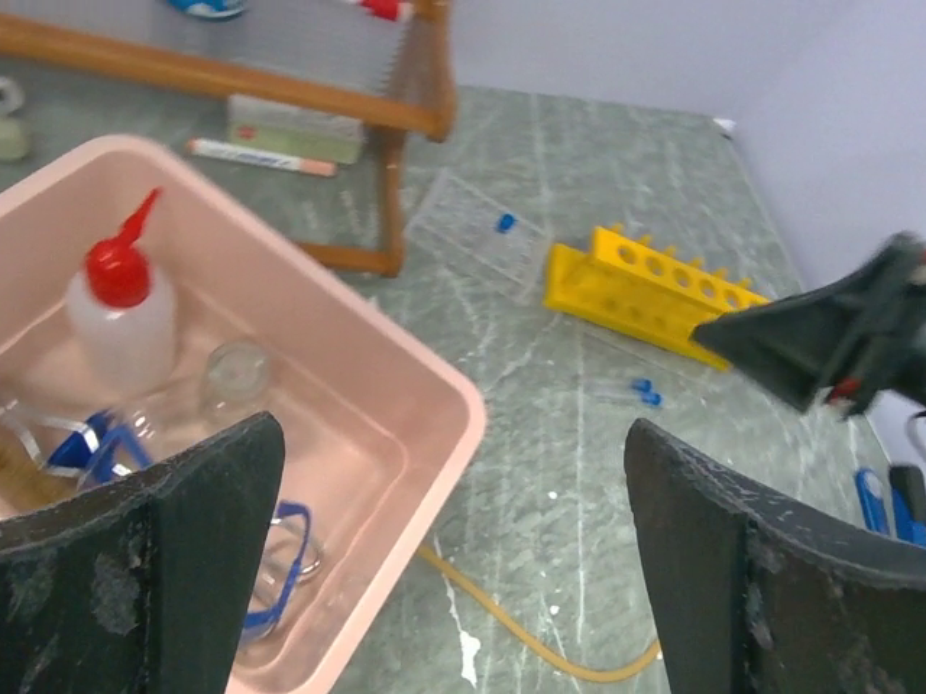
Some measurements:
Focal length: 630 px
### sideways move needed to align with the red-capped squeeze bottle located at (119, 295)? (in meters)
About 0.195 meters left, I think.

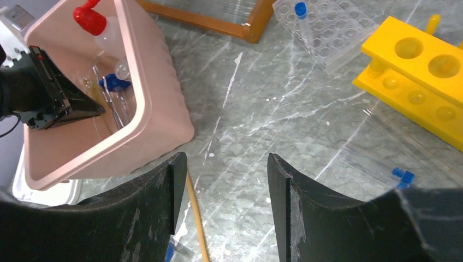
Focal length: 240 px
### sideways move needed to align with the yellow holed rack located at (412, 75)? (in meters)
About 0.163 meters right, I think.

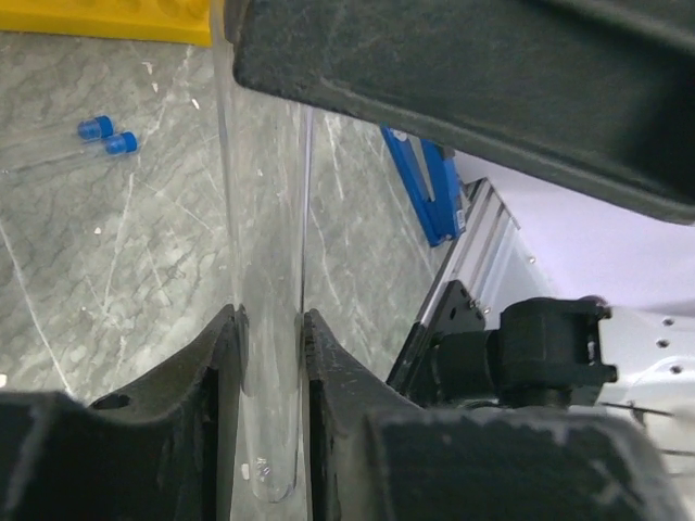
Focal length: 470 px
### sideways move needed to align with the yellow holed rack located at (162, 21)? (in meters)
About 0.090 meters left, I think.

